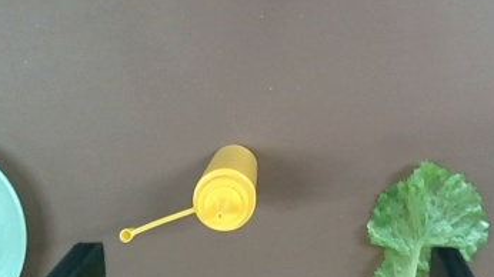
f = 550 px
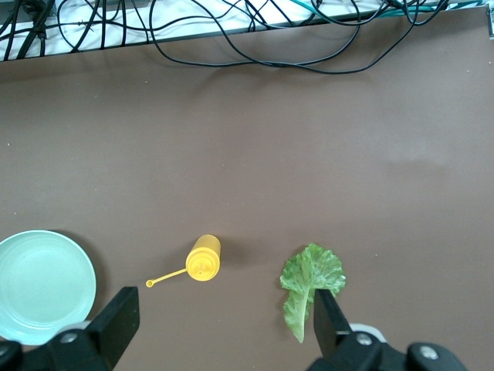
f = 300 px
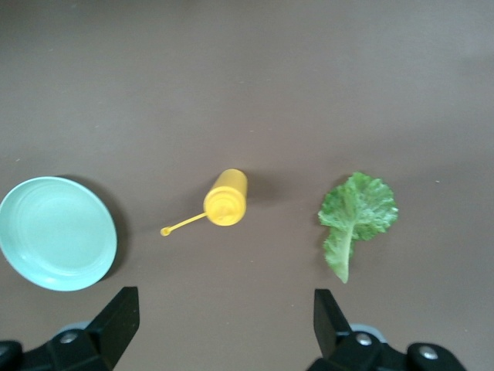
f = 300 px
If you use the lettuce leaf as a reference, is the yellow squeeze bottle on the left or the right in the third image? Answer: left
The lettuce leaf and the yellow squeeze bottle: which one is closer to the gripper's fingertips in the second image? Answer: yellow squeeze bottle
